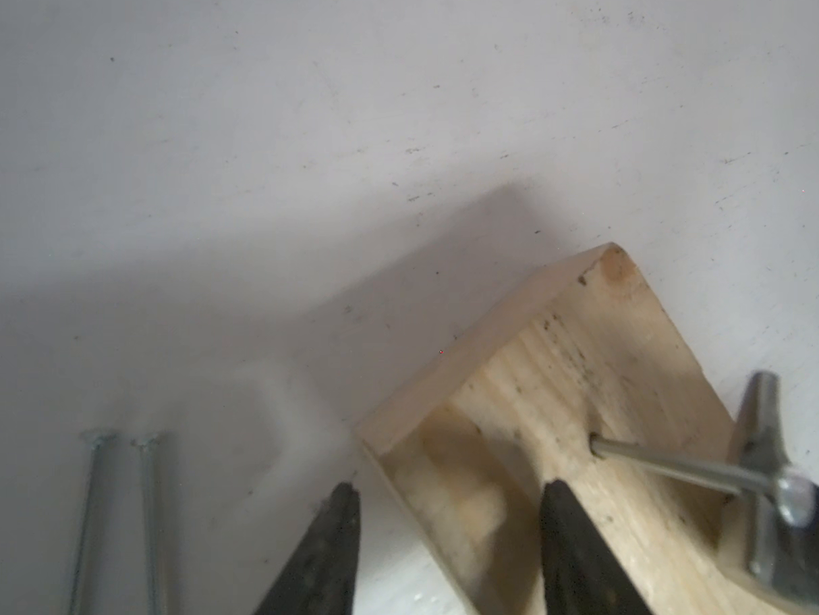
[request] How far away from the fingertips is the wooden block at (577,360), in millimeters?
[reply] 41
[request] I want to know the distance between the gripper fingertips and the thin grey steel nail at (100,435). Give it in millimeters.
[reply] 80
